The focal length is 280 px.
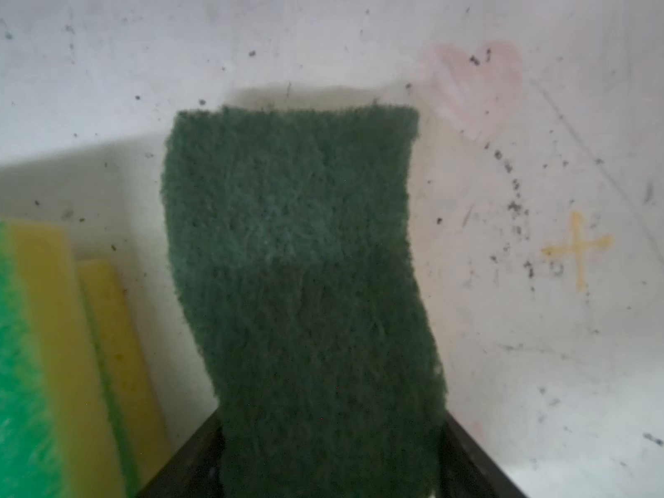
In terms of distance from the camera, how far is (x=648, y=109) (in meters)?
0.104

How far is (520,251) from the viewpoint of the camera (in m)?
0.102

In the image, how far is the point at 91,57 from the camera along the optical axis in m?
0.096

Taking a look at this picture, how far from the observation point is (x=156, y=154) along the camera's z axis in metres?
0.096

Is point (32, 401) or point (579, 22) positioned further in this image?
point (579, 22)

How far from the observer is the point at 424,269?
101mm

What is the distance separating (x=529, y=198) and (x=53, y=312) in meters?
0.145

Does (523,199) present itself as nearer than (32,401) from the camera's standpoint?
No

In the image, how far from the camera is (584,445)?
103mm

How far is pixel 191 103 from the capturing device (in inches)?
3.82

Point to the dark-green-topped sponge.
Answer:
(296, 258)

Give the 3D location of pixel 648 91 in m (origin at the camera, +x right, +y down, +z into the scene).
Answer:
(0.113, -0.052, 0.104)

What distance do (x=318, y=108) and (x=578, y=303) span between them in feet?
0.378

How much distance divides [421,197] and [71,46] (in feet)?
0.419

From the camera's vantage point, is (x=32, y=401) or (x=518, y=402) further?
(x=518, y=402)

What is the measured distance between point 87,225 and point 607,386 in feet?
0.643

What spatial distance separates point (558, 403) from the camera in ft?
0.337

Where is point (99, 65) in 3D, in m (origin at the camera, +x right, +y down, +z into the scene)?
(-0.078, -0.058, 0.096)
